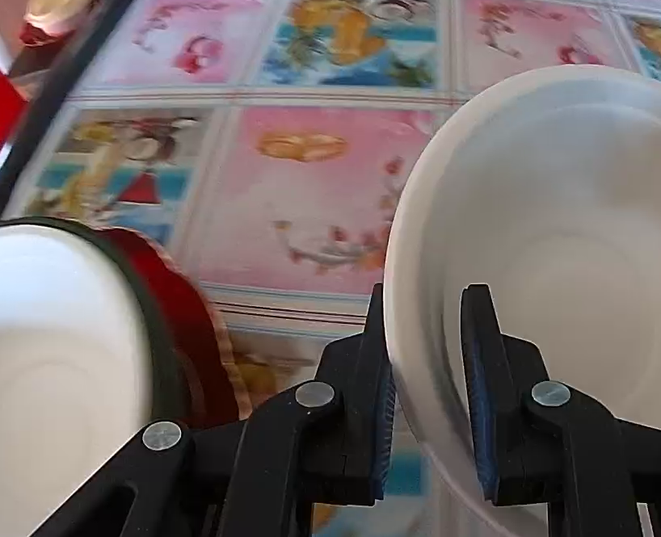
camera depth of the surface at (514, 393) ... 3.1 inches
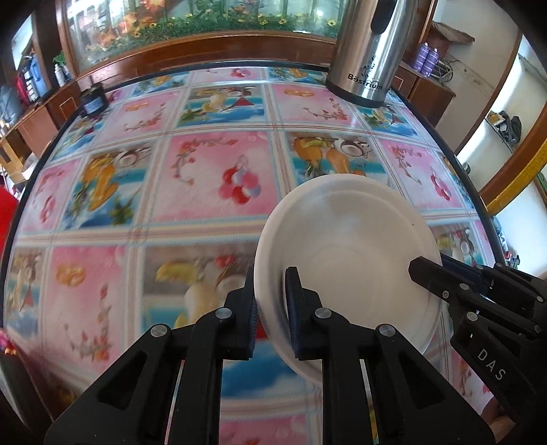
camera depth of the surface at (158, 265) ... 6.1 inches
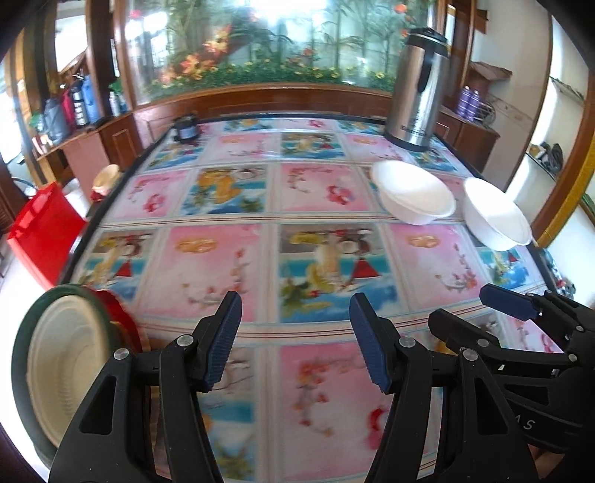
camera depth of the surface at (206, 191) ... 12.9 inches
